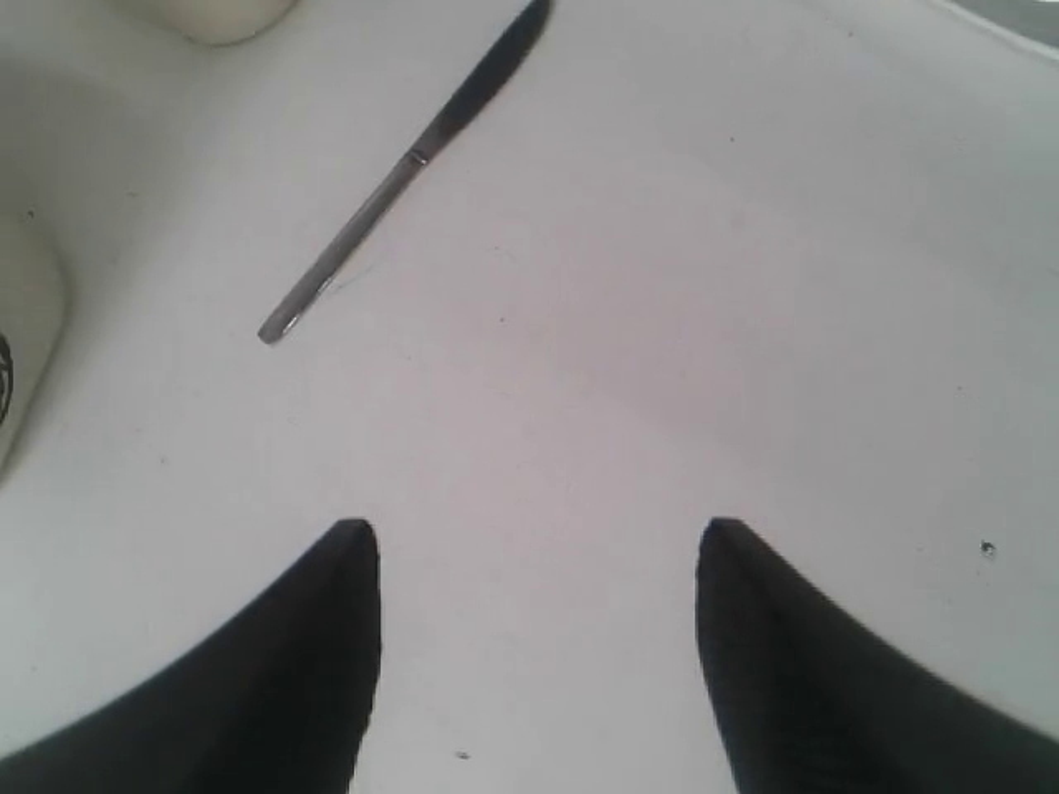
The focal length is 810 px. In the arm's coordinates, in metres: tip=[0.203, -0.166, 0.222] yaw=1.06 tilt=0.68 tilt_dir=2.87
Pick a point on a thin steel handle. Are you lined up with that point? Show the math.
Thin steel handle: pixel (340, 248)
Spot straight below the gripper: (630, 598)
Error right in the picture ≈ -0.130 m
Error up in the picture ≈ 0.156 m
Picture right, in the arm's axes = (cos(yaw), sin(yaw)) = (cos(1.06), sin(1.06)) = (0.489, 0.872)
Picture up, in the arm's axes = (-sin(yaw), cos(yaw)) = (-0.872, 0.489)
Move = error right × picture right + error up × picture up = -0.130 × (0.489, 0.872) + 0.156 × (-0.872, 0.489) = (-0.200, -0.037) m
Goal = tip + move = (0.203, -0.166) + (-0.200, -0.037) = (0.003, -0.203) m
Distance to move = √((-0.200)² + (-0.037)²) = 0.203 m
Lined up (within 0.02 m)? 0.203 ≥ 0.02, so no
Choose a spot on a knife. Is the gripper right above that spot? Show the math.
Knife: pixel (502, 62)
Spot straight below the gripper: (630, 598)
Error right in the picture ≈ -0.052 m
Error up in the picture ≈ 0.244 m
Picture right, in the arm's axes = (cos(yaw), sin(yaw)) = (cos(1.06), sin(1.06)) = (0.489, 0.872)
Picture up, in the arm's axes = (-sin(yaw), cos(yaw)) = (-0.872, 0.489)
Move = error right × picture right + error up × picture up = -0.052 × (0.489, 0.872) + 0.244 × (-0.872, 0.489) = (-0.238, 0.074) m
Goal = tip + move = (0.203, -0.166) + (-0.238, 0.074) = (-0.035, -0.092) m
Distance to move = √((-0.238)² + 0.074²) = 0.249 m
Lined up (within 0.02 m)? 0.249 ≥ 0.02, so no
